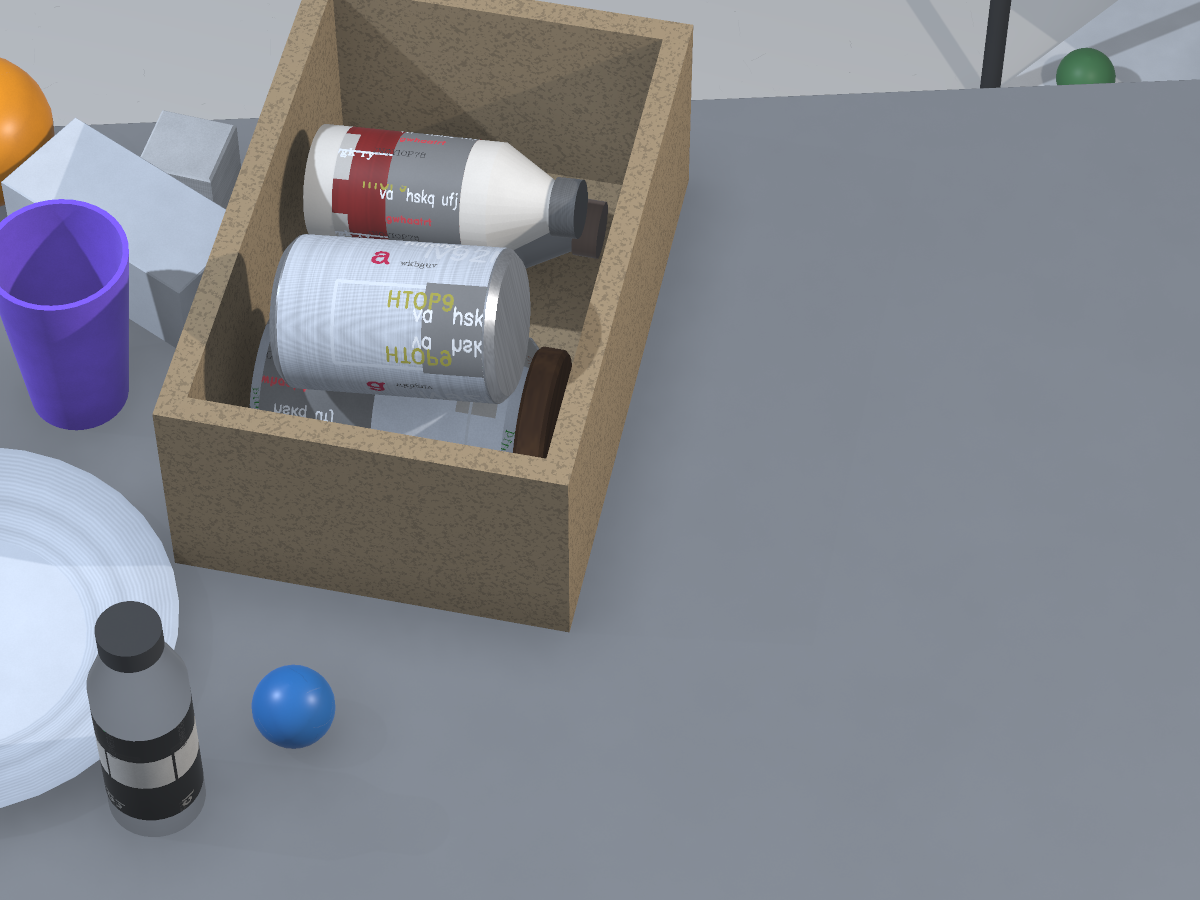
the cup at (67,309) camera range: 1.8 metres
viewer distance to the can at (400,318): 1.8 metres
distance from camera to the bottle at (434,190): 1.9 metres
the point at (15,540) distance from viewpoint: 1.9 metres
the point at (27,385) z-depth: 1.9 metres
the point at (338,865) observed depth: 1.8 metres
